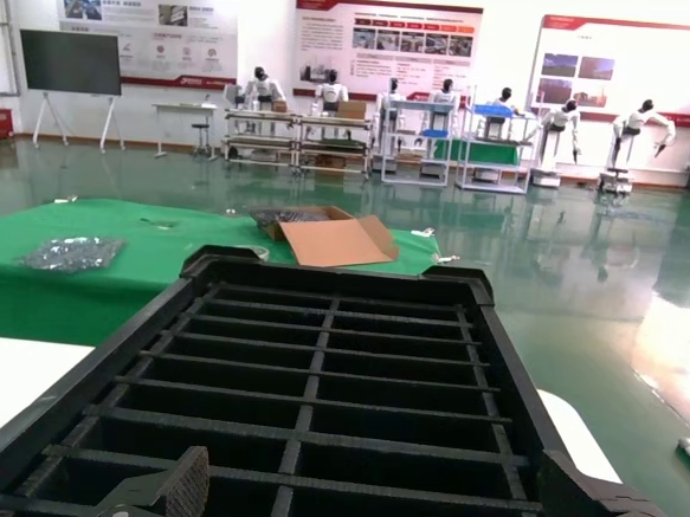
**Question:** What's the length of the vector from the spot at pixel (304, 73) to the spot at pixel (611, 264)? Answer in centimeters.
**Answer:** 488

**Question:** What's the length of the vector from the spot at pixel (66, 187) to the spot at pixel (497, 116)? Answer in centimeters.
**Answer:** 507

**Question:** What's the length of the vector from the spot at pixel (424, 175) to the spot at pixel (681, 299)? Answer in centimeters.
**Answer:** 365

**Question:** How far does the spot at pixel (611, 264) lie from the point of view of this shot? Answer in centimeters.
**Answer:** 416

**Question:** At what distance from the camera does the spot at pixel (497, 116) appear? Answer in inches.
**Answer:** 235

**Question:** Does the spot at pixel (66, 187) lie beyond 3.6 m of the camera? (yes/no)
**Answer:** yes

